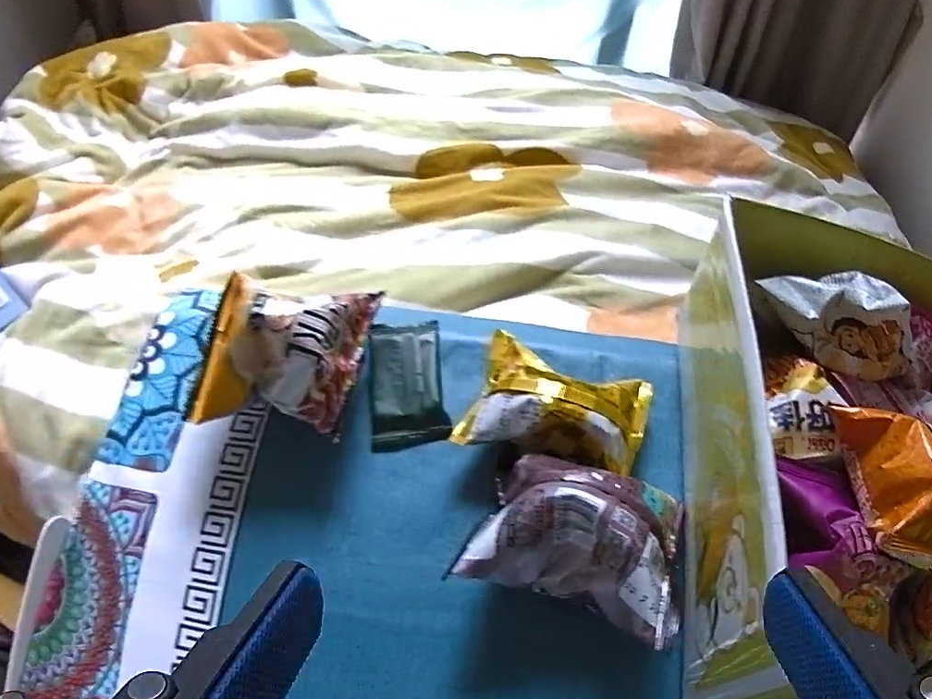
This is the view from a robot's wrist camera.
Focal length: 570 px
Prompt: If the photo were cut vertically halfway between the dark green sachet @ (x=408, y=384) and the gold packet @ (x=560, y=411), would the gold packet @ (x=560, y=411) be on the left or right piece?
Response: Right

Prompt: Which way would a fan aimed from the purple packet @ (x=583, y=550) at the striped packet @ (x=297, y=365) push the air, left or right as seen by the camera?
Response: Left

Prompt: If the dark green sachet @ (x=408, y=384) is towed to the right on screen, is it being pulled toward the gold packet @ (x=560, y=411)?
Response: Yes

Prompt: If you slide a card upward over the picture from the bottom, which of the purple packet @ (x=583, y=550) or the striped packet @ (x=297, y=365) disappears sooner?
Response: The purple packet

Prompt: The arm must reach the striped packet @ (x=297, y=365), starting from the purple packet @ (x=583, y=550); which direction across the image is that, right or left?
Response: Left

